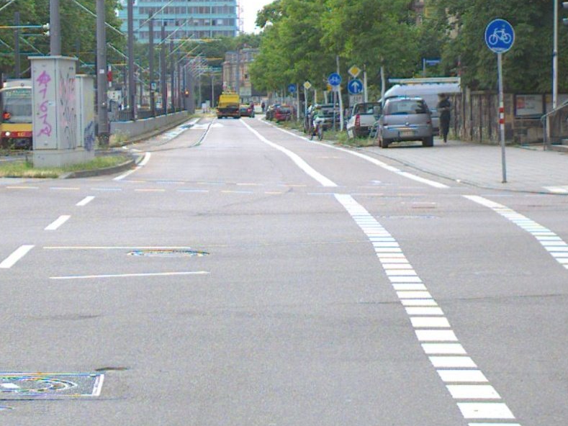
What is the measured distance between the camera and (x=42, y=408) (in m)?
12.6

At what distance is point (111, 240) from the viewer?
986 inches

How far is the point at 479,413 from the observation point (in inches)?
495

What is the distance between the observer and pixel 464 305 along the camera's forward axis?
59.2 ft

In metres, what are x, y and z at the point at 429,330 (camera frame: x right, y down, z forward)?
(0.96, 0.78, 16.44)

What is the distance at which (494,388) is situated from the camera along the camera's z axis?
44.6 ft

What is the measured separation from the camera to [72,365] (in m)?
14.5

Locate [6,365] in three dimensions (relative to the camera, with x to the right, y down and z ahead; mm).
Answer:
(-1624, 887, 14418)

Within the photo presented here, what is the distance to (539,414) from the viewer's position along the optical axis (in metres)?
12.5

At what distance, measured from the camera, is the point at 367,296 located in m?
18.9

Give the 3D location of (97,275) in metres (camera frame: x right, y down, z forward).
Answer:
(-1.55, 0.51, 20.50)

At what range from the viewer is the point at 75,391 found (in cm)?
1342
